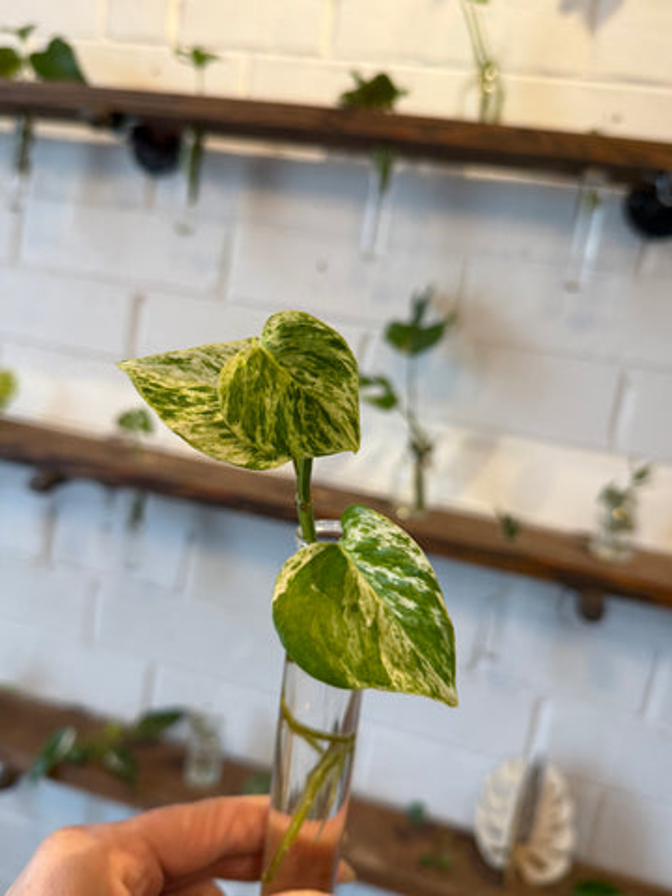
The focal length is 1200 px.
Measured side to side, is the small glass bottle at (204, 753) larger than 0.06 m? Nope.
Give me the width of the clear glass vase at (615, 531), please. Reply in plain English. The clear glass vase at (615, 531): about 0.04 m.
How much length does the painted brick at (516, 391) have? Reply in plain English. Roughly 0.27 m.
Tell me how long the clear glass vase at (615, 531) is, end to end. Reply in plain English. I make the clear glass vase at (615, 531) about 0.07 m.
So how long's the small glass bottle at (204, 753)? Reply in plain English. I'd guess 0.09 m.
